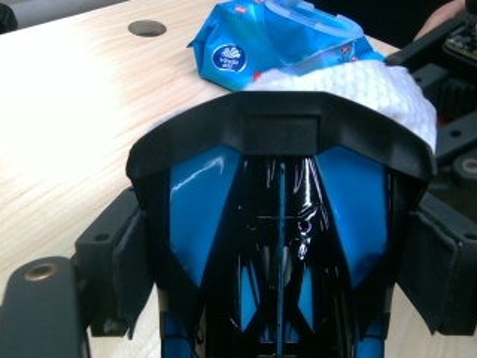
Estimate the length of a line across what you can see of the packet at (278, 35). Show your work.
Real size: about 16.1 cm
Opposite edges: (194, 54), (350, 20)
Size in pixels = sqrt((350 - 194)^2 + (54 - 20)^2) = 160 px
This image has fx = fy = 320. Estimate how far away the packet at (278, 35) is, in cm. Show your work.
Depth = focal length * real size / size in pixels = 320 * 16.1 / 160 = 32.2 cm
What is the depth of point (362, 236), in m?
0.072
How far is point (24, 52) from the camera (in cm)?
35.0
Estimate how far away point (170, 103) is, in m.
0.323
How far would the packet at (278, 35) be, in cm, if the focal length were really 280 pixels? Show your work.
Depth = focal length * real size / size in pixels = 280 * 16.1 / 160 = 28.2 cm
